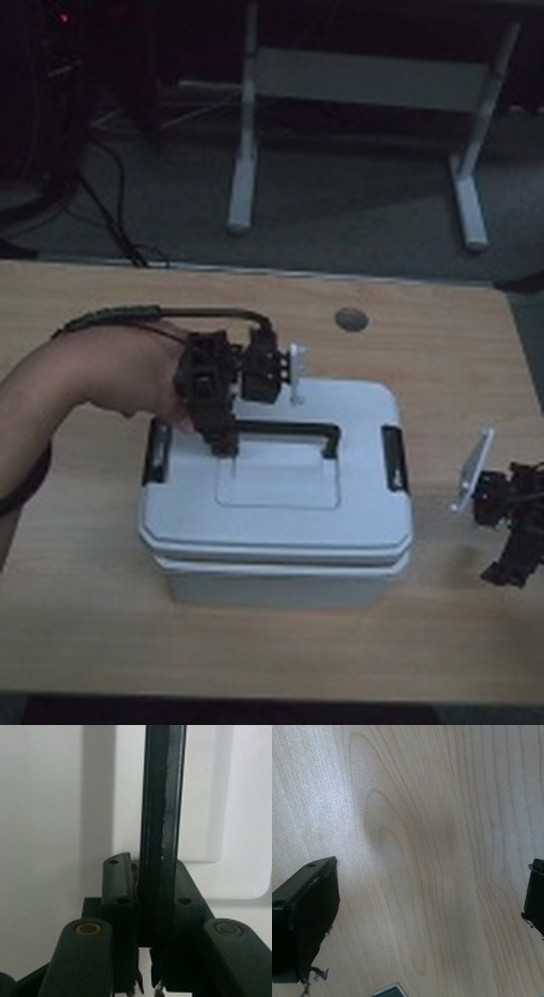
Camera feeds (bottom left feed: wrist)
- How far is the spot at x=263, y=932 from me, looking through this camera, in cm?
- ~18.6 cm.
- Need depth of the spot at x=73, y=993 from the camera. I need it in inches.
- ~2.2 in.
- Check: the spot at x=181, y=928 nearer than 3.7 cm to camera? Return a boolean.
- False
